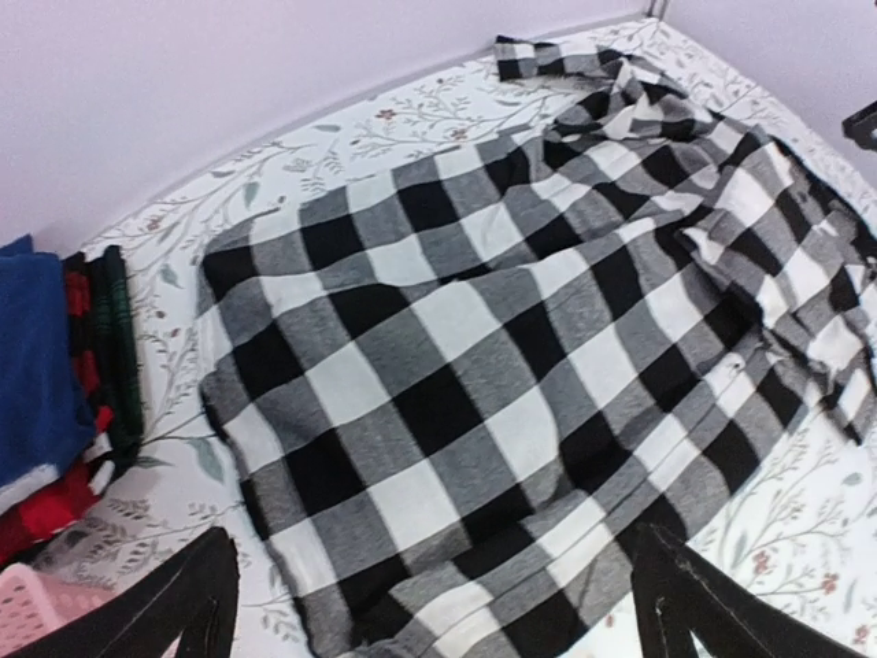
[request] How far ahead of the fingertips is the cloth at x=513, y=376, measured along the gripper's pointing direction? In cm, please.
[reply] Something like 16.2 cm.
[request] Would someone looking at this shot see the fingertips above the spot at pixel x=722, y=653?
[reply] Yes.
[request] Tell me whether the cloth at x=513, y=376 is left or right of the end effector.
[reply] From what I can see, right.
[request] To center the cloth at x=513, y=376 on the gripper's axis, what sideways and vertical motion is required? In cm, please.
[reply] Move 4.4 cm right and 5.3 cm down.
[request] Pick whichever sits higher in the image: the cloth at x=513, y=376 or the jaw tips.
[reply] The cloth at x=513, y=376 is higher in the image.
